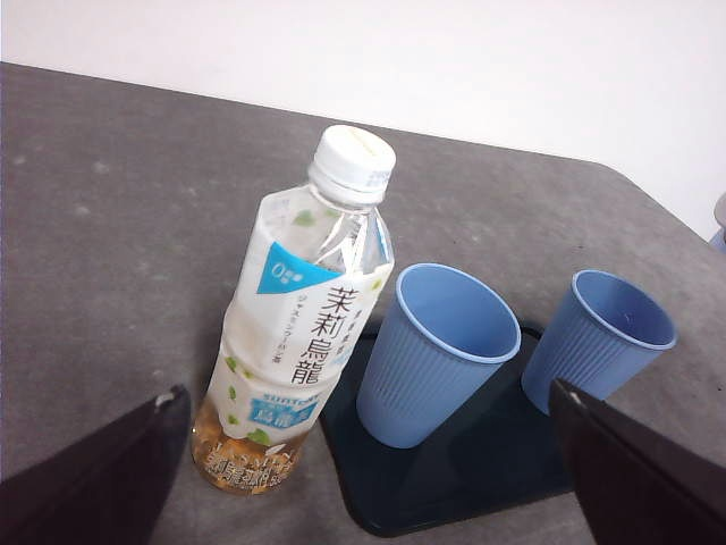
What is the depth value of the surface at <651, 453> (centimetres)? Roughly 8.6 centimetres.
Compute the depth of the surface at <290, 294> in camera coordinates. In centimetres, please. That's 20.7 centimetres.
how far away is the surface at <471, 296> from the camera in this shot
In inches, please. Estimated at 13.9 inches.
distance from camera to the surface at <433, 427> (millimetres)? I'd say 343 millimetres.
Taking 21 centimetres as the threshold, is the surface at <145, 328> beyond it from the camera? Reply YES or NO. YES.
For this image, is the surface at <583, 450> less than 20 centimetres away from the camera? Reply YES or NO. YES.
